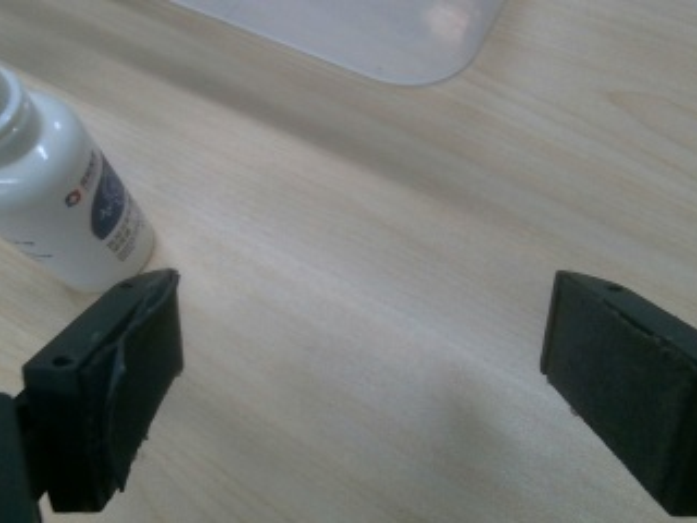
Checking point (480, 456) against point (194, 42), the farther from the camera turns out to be point (194, 42).
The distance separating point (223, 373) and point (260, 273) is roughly 31 mm.
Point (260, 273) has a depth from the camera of 142 mm.
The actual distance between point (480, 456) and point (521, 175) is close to 88 mm.
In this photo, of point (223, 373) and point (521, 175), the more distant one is point (521, 175).
